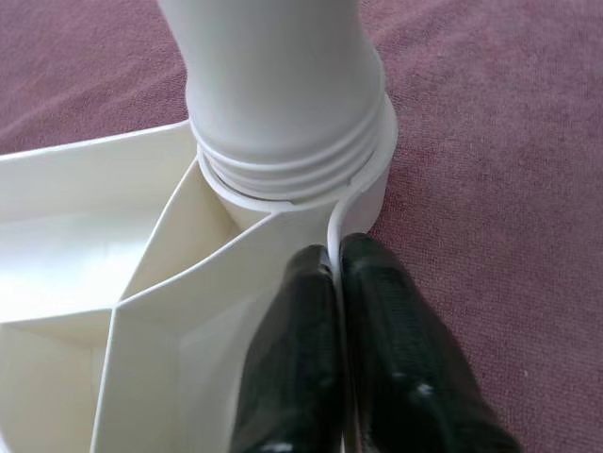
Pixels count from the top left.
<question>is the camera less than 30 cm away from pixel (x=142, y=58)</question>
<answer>Yes.</answer>
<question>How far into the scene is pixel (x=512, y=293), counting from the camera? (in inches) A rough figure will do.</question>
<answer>6 in.</answer>
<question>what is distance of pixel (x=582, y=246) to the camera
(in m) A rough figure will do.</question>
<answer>0.14 m.</answer>
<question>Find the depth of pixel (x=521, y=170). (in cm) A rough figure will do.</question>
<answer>16 cm.</answer>
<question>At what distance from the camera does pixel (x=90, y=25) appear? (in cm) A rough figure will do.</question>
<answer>26 cm.</answer>
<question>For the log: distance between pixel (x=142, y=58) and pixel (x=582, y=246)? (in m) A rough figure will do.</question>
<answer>0.25 m.</answer>
